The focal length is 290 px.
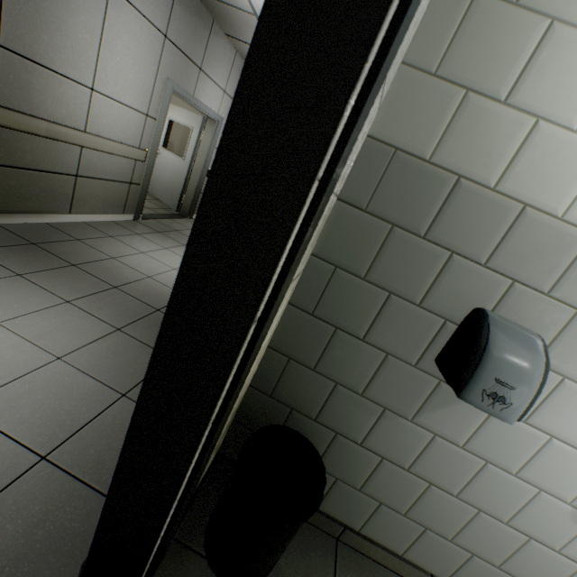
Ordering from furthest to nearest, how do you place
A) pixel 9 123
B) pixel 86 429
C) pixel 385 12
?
1. pixel 9 123
2. pixel 86 429
3. pixel 385 12

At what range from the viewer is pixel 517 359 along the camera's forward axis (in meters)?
1.01

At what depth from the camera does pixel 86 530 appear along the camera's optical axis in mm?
1197

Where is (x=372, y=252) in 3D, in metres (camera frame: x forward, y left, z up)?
(1.19, -0.35, 0.15)

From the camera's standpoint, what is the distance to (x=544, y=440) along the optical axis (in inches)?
48.3

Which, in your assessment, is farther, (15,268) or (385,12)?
(15,268)

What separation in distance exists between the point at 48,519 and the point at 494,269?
6.72 feet

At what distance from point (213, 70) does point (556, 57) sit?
5522mm

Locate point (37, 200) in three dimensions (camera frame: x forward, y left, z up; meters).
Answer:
(3.29, 2.87, 1.00)

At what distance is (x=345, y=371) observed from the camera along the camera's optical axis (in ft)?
4.43

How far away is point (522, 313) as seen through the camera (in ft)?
3.70

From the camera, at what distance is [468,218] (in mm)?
1088

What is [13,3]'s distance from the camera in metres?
2.39

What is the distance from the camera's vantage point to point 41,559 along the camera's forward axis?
1075mm

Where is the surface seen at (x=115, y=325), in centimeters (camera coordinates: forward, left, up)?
(237, 142, -31)

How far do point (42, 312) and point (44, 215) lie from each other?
76.3 inches

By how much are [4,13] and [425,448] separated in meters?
4.35

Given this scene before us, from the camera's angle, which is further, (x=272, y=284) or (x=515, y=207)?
(x=515, y=207)

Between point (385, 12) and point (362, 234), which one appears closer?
point (385, 12)

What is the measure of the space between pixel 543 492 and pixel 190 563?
1.58 meters

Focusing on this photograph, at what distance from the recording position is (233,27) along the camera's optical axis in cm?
440

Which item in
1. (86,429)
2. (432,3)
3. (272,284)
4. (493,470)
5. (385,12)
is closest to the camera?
(385,12)

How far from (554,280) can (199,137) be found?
643 cm
